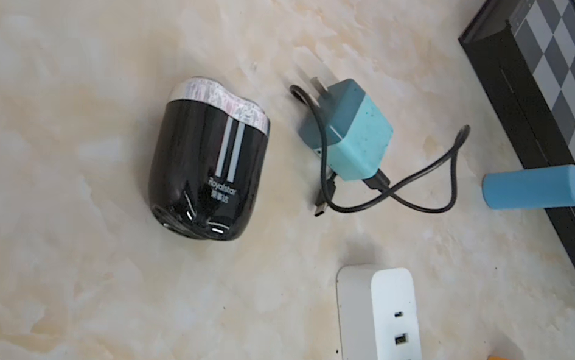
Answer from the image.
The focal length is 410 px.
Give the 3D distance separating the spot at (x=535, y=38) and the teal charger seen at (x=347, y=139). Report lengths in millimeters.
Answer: 267 mm.
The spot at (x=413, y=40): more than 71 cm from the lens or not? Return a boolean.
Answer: False
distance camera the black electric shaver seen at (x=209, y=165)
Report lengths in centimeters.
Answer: 18.3 cm.
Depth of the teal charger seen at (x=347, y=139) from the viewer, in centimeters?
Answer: 25.6 cm.
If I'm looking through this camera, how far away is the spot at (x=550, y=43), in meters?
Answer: 0.451 m.
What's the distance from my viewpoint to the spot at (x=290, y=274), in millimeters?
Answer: 252 mm.
